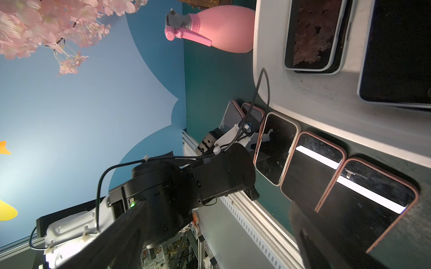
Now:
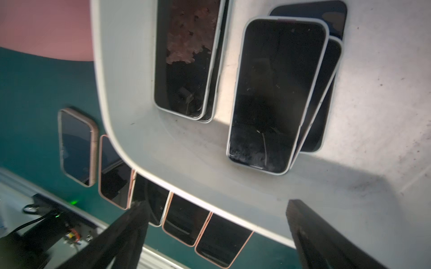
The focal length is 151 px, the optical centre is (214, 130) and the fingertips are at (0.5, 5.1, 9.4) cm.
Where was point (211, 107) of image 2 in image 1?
[339, 57]
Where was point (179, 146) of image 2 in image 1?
[304, 97]
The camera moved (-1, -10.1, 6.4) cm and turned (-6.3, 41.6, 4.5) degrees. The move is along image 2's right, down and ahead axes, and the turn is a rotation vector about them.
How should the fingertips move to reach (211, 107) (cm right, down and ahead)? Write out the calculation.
Match in image 1: (339, 57)
Lens distortion: small
With the camera's turn undone = (339, 57) rotated by (6.3, -41.6, -4.5) degrees = (206, 51)
Disparity in y = 51 - 107 = -56 px
Pixels from centre = 51 - 130 = -79 px
Depth = (focal length · move down - pixels from centre · move ahead) / disparity = (151 · (-10.1) - (-79) · 6.4) / (-56) = (-1525.1 - (-505.6)) / (-56) = -1019.5 / (-56) = 18.2 cm
Right of the camera ≈ -0.4 cm
Down from the camera ≈ -2.5 cm
From the fingertips = (right, down, depth) - fingertips = (-0.4, -2.5, 18.2) - (0.5, 5.1, 9.4) = (-0.9, -7.6, 8.8) cm
Would the fingertips close on that exact spot? no
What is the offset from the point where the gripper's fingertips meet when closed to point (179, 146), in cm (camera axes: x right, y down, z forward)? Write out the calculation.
Match in image 1: (304, 97)
Lens distortion: small
With the camera's turn undone = (304, 97) rotated by (6.3, -41.6, -4.5) degrees = (183, 82)
Disparity in y = 82 - 146 = -64 px
Pixels from centre = 82 - 130 = -48 px
Depth = (focal length · move down - pixels from centre · move ahead) / disparity = (151 · (-10.1) - (-48) · 6.4) / (-64) = (-1525.1 - (-307.2)) / (-64) = -1217.9 / (-64) = 19.0 cm
Right of the camera = (x - centre x) · depth / focal length = (179 - 214) · 19.0 / 151 = -4.4 cm
Down from the camera = (y - centre y) · depth / focal length = (146 - 130) · 19.0 / 151 = 2.0 cm
From the fingertips = (right, down, depth) - fingertips = (-4.4, 2.0, 19.0) - (0.5, 5.1, 9.4) = (-4.9, -3.1, 9.6) cm
Would the fingertips close on that exact spot? no
